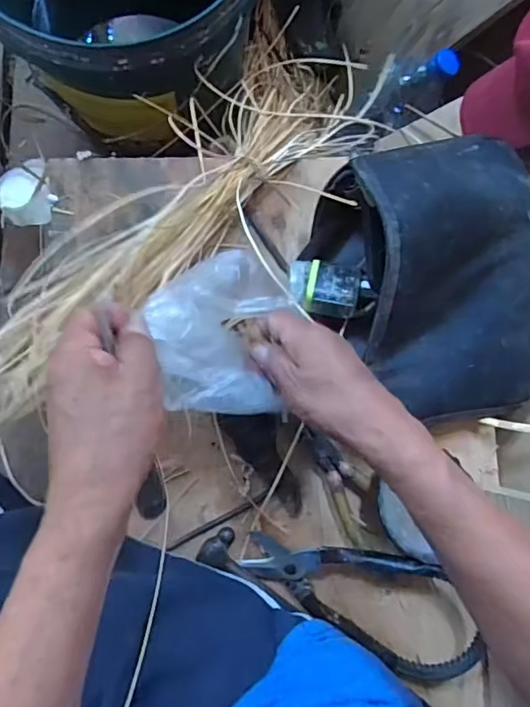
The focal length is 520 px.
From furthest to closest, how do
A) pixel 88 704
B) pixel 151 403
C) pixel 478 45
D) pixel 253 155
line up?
pixel 478 45 → pixel 253 155 → pixel 88 704 → pixel 151 403

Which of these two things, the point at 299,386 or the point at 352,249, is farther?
the point at 352,249

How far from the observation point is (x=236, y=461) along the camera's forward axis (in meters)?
0.461

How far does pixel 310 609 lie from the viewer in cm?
46.5

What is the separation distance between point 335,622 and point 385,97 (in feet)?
1.958

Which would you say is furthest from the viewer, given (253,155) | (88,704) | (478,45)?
(478,45)

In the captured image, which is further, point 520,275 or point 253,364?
point 520,275

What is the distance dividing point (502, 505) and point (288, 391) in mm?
250

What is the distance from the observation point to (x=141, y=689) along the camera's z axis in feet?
1.084

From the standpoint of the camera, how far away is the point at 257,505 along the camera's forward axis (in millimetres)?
454

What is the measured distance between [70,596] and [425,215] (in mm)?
327

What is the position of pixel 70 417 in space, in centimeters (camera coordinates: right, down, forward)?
(-10.1, 3.2, 27.3)

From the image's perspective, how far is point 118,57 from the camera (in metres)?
0.465

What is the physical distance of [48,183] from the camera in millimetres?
441

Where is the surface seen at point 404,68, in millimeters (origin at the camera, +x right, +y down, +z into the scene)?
(176, -360, 628)

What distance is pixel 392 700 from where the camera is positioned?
0.393 m

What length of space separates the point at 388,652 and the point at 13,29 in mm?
643

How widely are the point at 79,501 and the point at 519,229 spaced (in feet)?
1.281

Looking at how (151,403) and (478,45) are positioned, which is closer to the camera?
(151,403)

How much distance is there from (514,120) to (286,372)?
332 millimetres

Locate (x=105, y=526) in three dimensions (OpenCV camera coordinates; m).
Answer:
(-0.080, 0.086, 0.267)

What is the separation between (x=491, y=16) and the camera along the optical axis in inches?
21.60

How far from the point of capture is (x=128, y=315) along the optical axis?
0.329m
